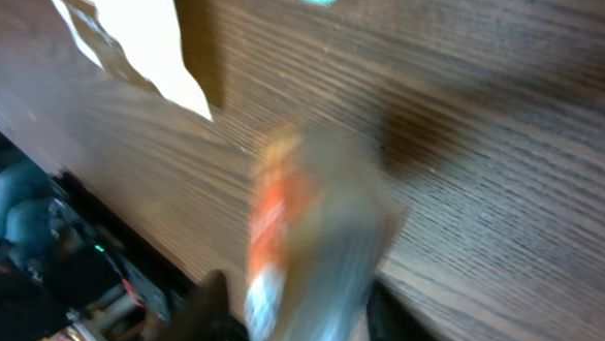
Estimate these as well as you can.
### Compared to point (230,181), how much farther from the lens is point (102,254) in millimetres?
151

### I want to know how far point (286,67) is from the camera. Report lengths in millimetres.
153

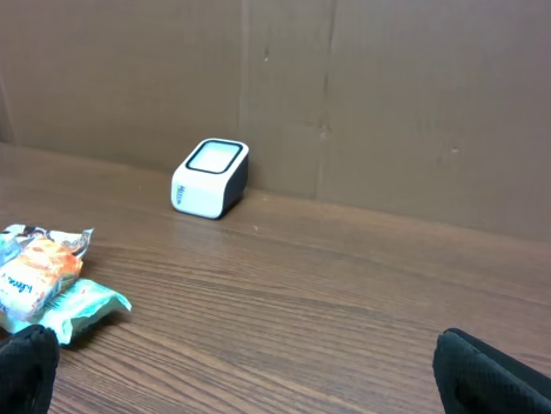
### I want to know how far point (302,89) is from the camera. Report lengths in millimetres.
596

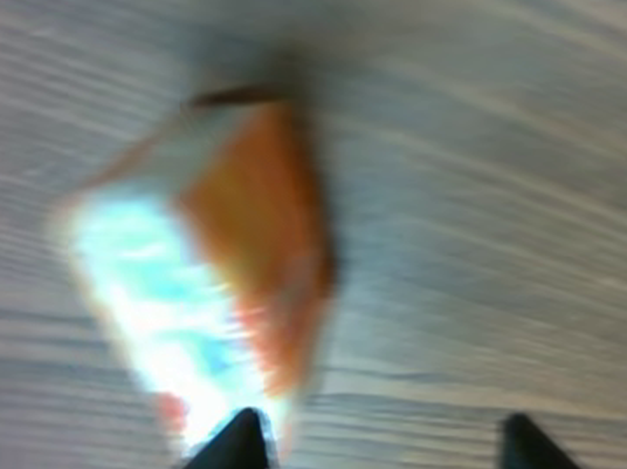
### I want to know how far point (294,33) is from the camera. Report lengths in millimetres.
133

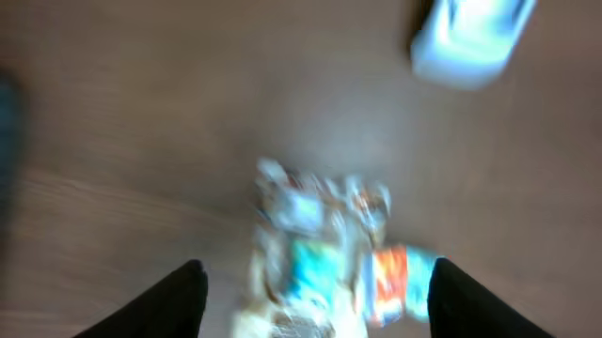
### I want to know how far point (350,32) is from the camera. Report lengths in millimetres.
378

